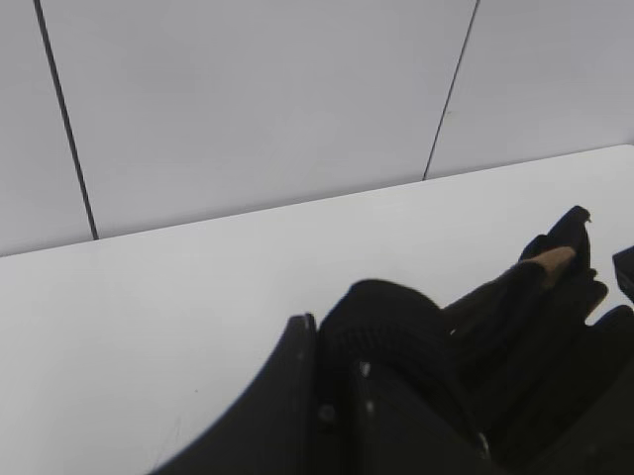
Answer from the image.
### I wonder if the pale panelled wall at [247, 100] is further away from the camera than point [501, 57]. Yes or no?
no

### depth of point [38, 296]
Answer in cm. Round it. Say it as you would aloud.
forty-four centimetres

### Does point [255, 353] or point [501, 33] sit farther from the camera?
point [501, 33]

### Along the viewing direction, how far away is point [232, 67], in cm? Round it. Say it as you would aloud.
forty-four centimetres

